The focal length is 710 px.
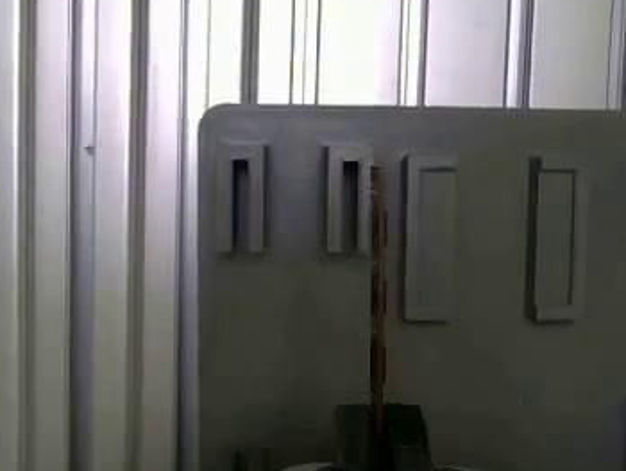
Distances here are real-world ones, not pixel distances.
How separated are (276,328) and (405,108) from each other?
9.0cm

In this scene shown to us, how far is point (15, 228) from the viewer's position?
0.25 metres

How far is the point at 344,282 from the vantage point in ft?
0.83

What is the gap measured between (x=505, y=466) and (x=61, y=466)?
0.538 ft

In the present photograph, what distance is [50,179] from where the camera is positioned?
253mm

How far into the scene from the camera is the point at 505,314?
0.26 meters

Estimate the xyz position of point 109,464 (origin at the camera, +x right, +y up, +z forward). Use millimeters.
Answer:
(-75, -84, 264)

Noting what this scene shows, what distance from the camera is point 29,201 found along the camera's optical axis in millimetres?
254

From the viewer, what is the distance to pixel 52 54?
0.25 m

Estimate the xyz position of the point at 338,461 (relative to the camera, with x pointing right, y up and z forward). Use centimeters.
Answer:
(0.5, -4.3, 13.8)

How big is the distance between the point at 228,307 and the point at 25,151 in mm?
91

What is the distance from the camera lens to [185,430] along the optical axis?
0.27 meters

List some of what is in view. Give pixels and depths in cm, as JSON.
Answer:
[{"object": "tray", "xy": [496, 384], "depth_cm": 26.1}]

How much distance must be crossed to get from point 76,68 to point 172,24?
38mm

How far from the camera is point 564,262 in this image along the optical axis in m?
0.25
